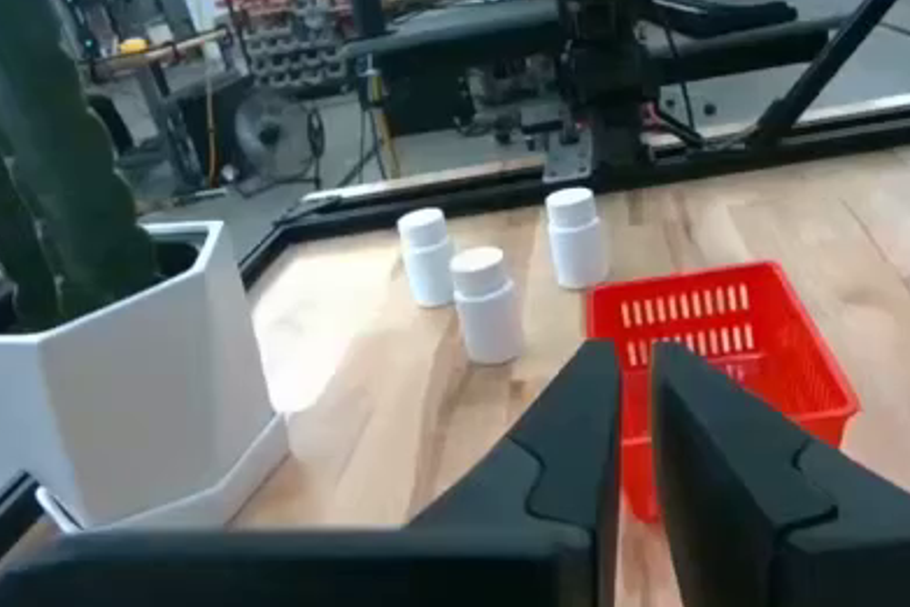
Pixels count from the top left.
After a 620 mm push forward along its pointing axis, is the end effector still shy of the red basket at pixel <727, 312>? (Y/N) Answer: N
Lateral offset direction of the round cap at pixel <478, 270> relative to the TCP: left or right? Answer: left
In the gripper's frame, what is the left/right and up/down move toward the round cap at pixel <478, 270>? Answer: 67 mm to the left and 129 mm down
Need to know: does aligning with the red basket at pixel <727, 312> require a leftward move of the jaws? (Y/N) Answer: N
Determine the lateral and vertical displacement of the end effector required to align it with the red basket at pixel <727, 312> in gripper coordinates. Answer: 87 mm to the right and 141 mm down
